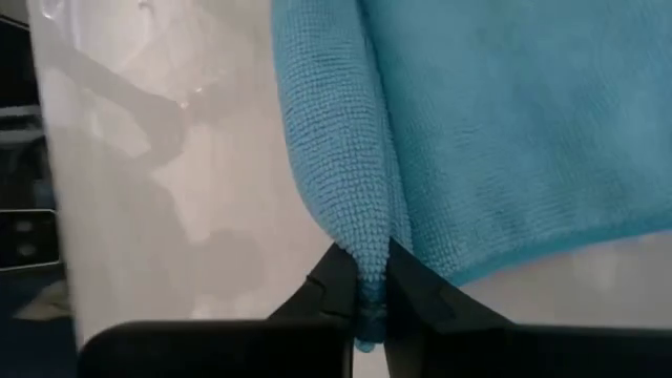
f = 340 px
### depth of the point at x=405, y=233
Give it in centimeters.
About 10.8 cm.

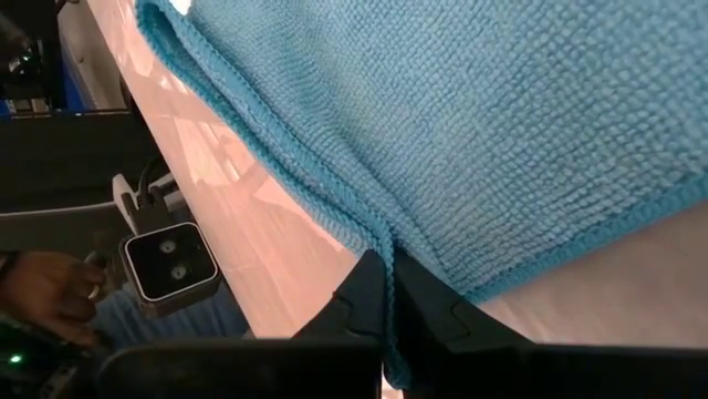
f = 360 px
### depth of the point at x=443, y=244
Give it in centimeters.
About 10.0 cm.

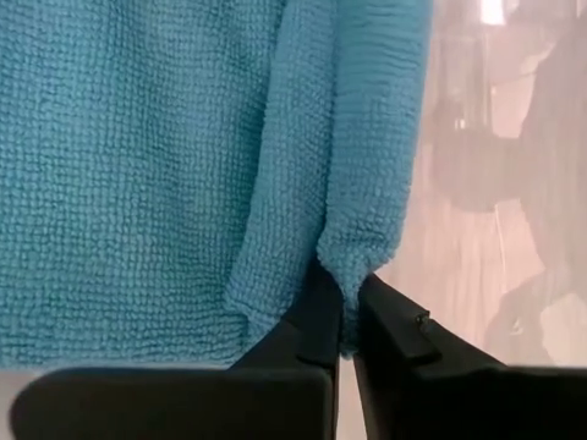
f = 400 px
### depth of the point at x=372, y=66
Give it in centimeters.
About 9.2 cm.

